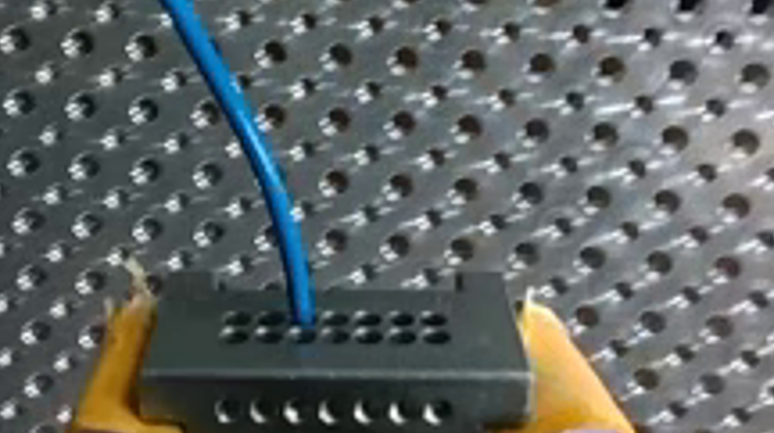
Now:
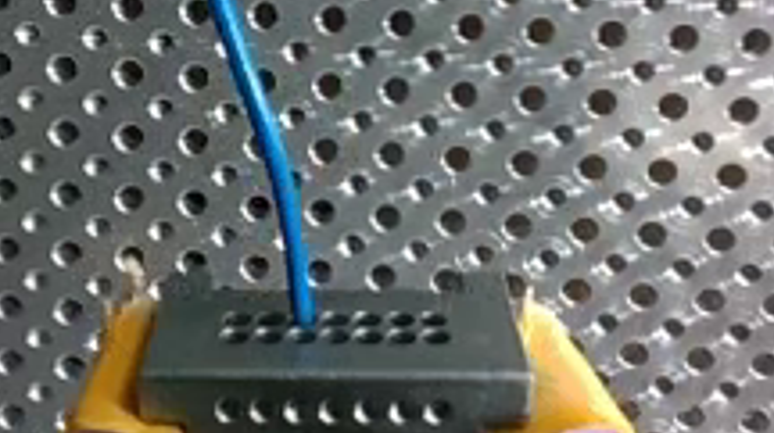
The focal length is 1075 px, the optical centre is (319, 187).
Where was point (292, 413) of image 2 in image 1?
moved
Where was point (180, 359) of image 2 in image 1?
on the gripper
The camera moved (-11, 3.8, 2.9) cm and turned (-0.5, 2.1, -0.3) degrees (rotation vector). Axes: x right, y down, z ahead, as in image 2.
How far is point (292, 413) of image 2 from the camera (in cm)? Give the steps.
Same point in image 1: it moved, so can't triangulate
Estimated depth: about 11.5 cm
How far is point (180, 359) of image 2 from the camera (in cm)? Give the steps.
Same point in image 1: it moves with the camera, so can't triangulate
Estimated depth: about 11.6 cm
